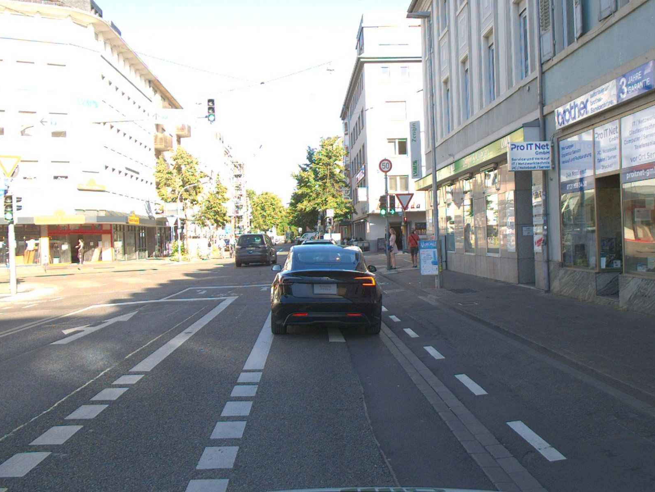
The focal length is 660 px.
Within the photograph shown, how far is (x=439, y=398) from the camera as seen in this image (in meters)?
6.62

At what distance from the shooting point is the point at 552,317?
11.2 m

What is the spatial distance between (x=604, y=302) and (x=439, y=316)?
123 inches

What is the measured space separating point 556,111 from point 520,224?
3911 millimetres

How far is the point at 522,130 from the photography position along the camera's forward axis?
15230 millimetres

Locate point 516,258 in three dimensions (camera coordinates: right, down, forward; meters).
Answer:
(5.05, 0.33, 17.42)

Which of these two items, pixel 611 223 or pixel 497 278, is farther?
pixel 497 278

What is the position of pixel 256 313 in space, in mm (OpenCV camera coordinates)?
(-1597, 1424, 14885)

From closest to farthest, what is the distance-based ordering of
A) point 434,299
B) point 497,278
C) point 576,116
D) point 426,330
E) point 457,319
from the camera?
point 426,330 < point 457,319 < point 576,116 < point 434,299 < point 497,278

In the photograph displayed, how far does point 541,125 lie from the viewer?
14943mm

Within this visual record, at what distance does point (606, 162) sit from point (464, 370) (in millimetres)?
6216

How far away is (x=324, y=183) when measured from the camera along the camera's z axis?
62.1m

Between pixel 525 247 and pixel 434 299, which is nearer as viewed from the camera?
pixel 434 299

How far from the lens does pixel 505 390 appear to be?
21.4 ft

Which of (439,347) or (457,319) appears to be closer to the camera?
(439,347)

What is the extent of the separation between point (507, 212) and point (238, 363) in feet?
37.3

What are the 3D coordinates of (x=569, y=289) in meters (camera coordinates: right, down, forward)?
(5.17, 0.89, 13.90)

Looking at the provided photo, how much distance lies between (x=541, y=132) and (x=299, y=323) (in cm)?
817

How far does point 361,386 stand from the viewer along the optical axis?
7.22 meters

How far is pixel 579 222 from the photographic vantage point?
14337 millimetres

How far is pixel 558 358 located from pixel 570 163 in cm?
701

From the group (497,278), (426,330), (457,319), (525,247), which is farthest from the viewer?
(497,278)

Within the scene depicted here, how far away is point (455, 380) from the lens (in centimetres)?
740
